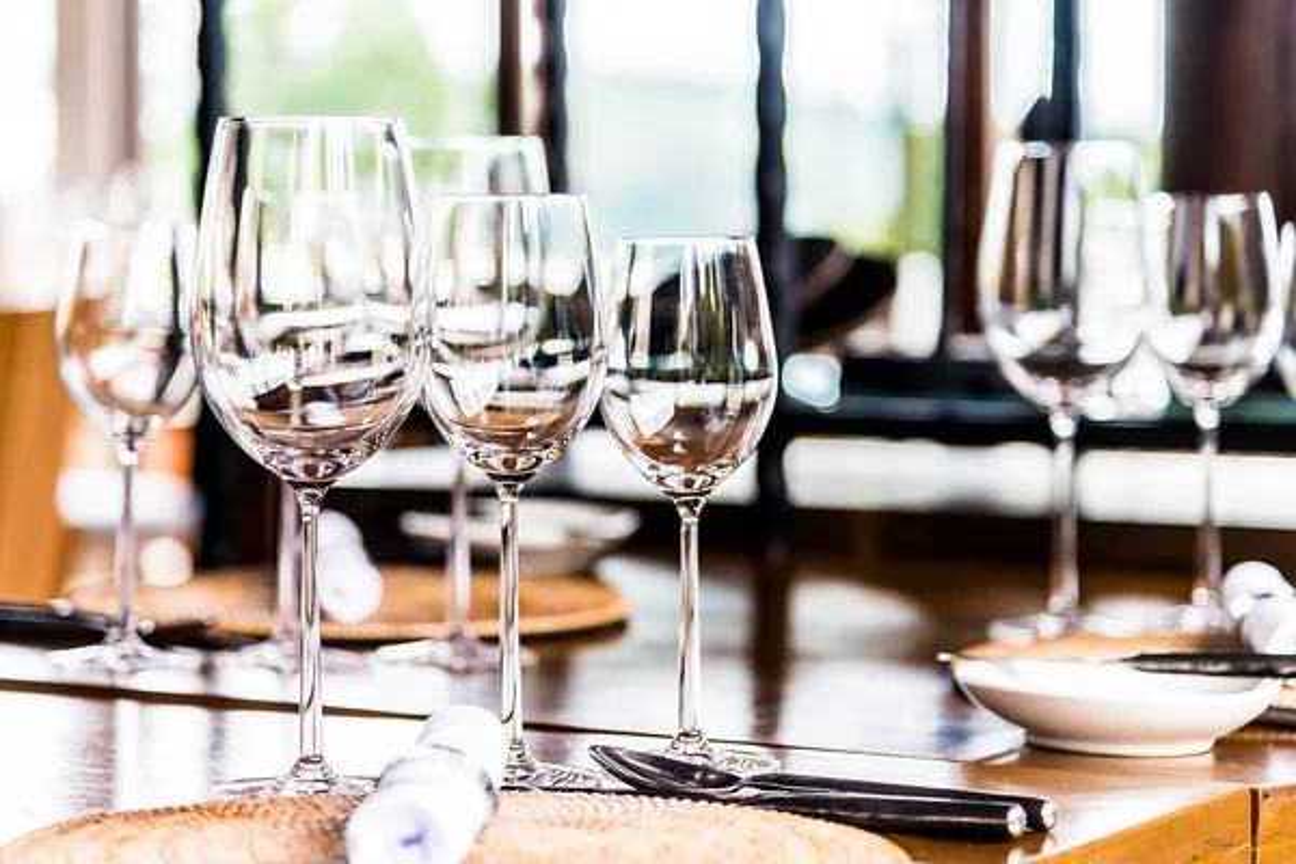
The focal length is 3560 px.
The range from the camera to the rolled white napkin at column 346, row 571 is 5.6 feet.
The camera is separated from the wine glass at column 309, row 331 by 4.0 feet.
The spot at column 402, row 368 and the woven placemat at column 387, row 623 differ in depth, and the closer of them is the spot at column 402, row 368.
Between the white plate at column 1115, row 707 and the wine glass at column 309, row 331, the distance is 1.2 feet.
